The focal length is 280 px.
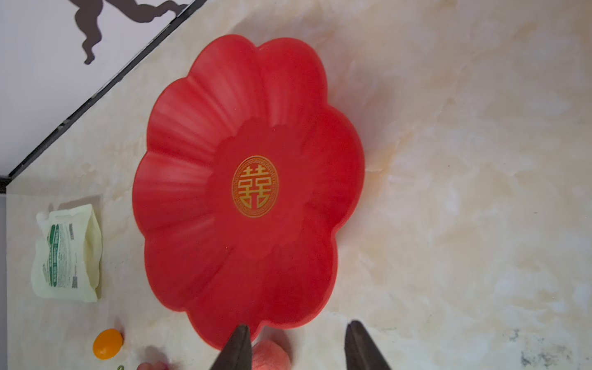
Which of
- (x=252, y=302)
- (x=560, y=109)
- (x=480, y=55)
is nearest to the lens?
(x=560, y=109)

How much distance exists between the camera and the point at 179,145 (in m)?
0.31

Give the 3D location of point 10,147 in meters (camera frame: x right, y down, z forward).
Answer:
(-0.596, -0.073, 0.581)

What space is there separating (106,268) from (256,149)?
0.30 metres

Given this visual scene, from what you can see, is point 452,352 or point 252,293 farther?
point 252,293

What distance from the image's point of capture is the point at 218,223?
306 mm

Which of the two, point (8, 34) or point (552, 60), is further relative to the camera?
point (8, 34)

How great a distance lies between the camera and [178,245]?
296 millimetres

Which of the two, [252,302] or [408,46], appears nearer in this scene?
[408,46]

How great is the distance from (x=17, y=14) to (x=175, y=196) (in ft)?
1.05

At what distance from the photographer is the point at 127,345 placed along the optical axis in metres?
0.37

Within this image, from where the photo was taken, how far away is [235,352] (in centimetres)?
8.0

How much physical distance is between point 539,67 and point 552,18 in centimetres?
3.1

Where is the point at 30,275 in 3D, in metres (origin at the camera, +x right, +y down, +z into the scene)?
(-0.503, 0.161, 0.531)

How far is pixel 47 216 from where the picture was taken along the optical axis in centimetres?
48.5

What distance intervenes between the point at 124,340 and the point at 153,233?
188 mm

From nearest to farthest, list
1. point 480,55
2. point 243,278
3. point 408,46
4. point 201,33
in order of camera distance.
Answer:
1. point 480,55
2. point 408,46
3. point 243,278
4. point 201,33

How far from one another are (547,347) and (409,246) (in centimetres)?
9.3

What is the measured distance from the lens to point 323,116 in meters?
0.20

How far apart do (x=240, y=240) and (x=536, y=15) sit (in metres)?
0.29

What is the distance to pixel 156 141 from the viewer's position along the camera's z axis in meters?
0.30

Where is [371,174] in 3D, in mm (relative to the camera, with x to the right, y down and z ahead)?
(62, -9, 230)

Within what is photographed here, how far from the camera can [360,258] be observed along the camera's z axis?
230mm
